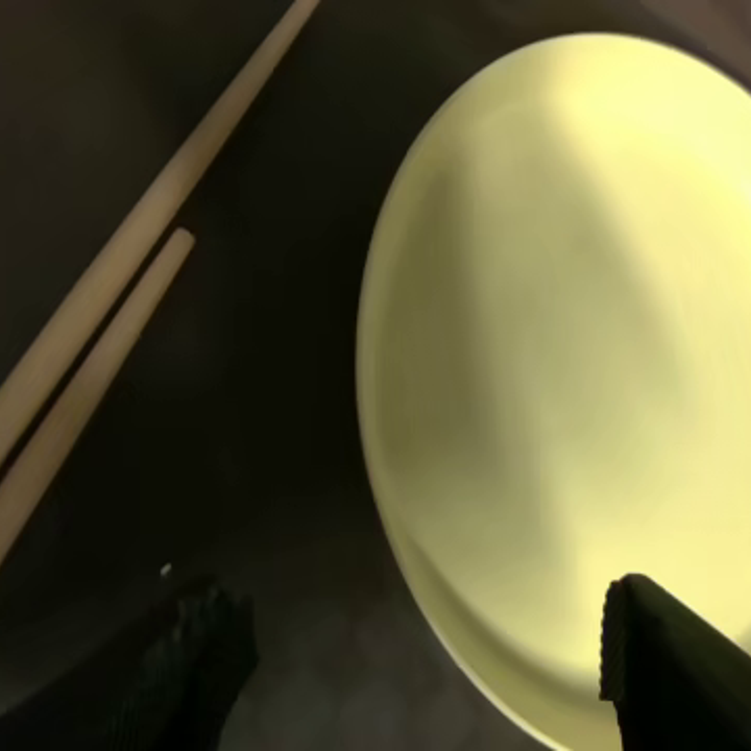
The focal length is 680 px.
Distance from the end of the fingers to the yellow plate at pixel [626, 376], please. 11.6 cm.
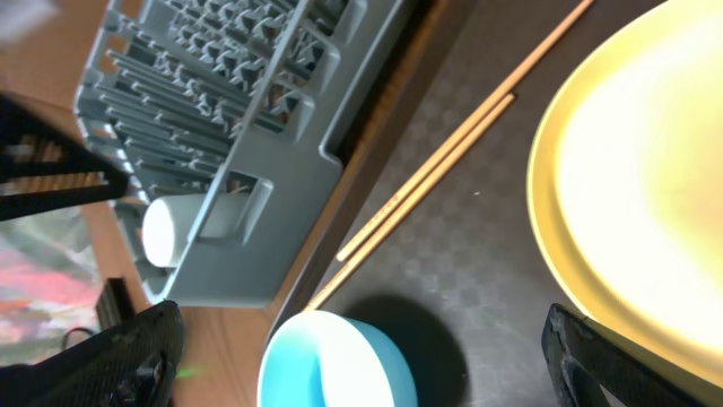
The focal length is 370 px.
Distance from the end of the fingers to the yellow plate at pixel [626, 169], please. 17.7 cm.
